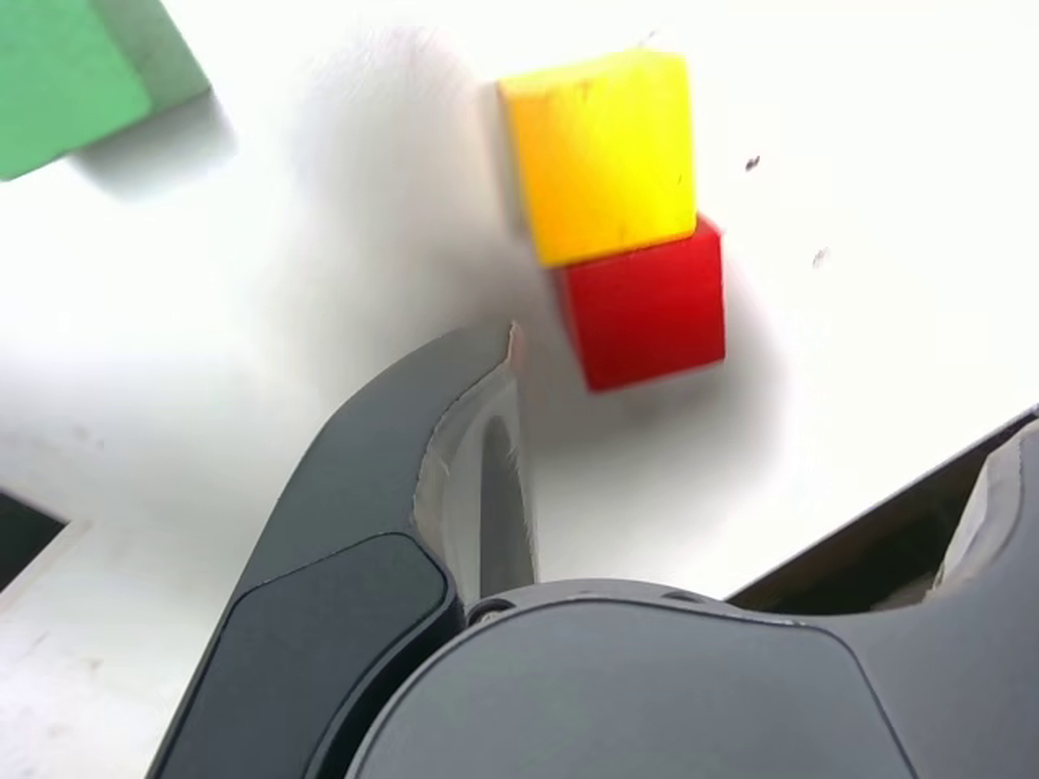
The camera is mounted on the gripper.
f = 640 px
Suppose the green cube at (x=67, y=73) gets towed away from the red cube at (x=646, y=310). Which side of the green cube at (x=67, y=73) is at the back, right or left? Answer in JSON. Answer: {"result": "right"}
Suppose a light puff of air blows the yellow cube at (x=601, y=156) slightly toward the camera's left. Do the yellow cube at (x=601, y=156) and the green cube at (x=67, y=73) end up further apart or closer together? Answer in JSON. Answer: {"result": "closer together"}
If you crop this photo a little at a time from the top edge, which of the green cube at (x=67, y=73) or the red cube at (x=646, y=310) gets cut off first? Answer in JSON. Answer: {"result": "the green cube"}
